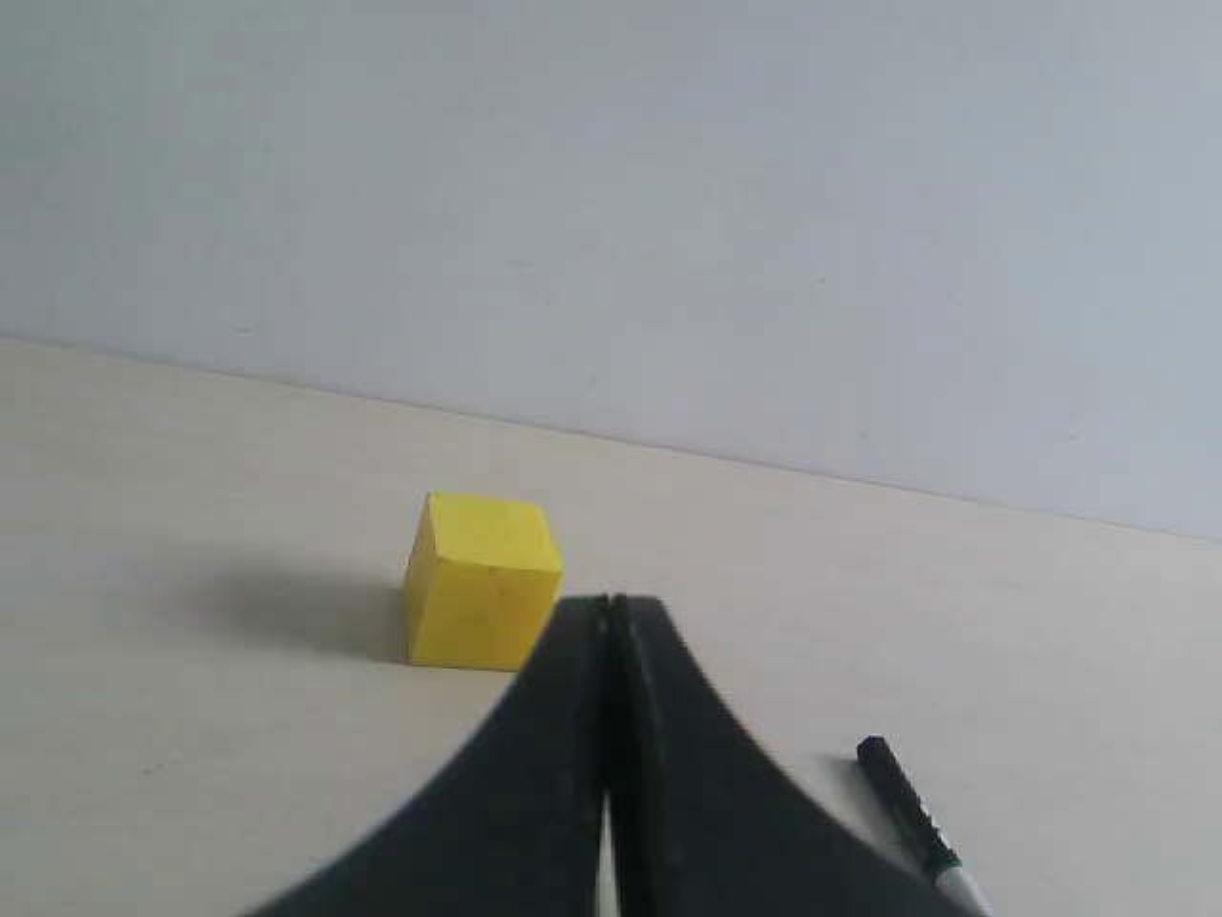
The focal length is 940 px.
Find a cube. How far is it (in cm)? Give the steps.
Position in the image: (482, 579)
Endpoints: (477, 668), (489, 500)
Apparent span = sqrt((489 - 477)^2 + (668 - 500)^2) = 168 px
Physical span: about 8.3 cm
Distance = focal length * physical span / apparent span = 940 * 8.3 / 168 = 46.4 cm
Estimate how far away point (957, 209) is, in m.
0.709
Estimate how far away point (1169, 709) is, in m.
0.582
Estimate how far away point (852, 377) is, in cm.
75.6
